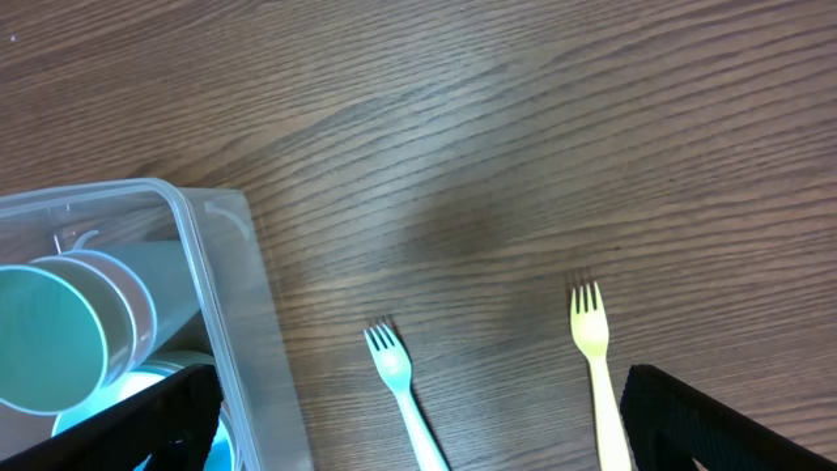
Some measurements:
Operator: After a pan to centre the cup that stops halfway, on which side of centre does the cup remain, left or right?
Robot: left
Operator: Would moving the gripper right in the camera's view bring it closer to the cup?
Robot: no
